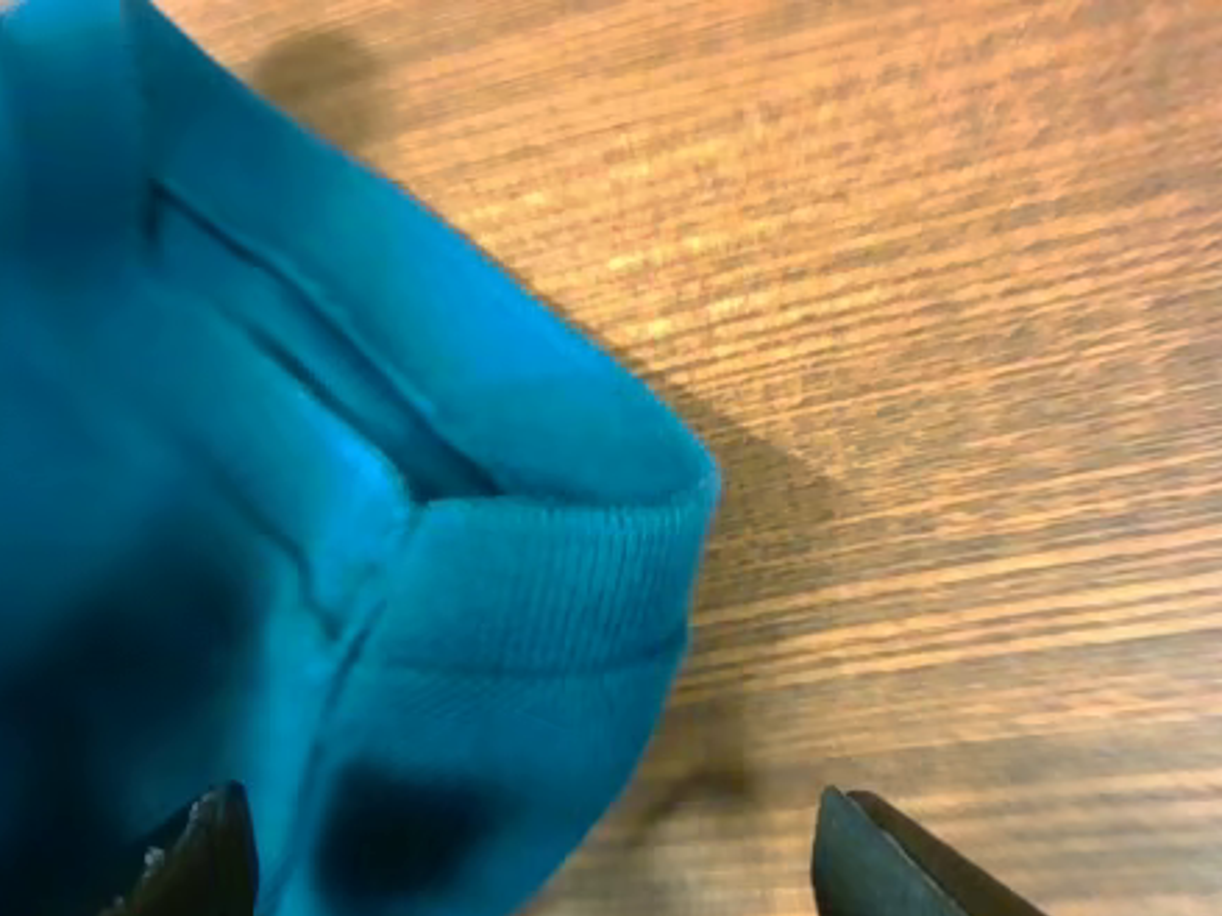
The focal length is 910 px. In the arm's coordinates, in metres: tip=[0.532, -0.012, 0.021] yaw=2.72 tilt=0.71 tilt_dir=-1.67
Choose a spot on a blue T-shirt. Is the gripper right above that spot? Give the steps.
Blue T-shirt: pixel (185, 502)
Spot straight below the gripper: (612, 806)
Error right in the picture ≈ -0.071 m
Error up in the picture ≈ 0.046 m
Picture right, in the arm's axes = (cos(yaw), sin(yaw)) = (cos(2.72), sin(2.72)) = (-0.912, 0.409)
Picture up, in the arm's axes = (-sin(yaw), cos(yaw)) = (-0.409, -0.912)
Move = error right × picture right + error up × picture up = -0.071 × (-0.912, 0.409) + 0.046 × (-0.409, -0.912) = (0.046, -0.071) m
Goal = tip + move = (0.532, -0.012) + (0.046, -0.071) = (0.578, -0.083) m
Distance to move = √(0.046² + (-0.071)²) = 0.085 m
Lined up (within 0.02 m)? 0.085 ≥ 0.02, so no
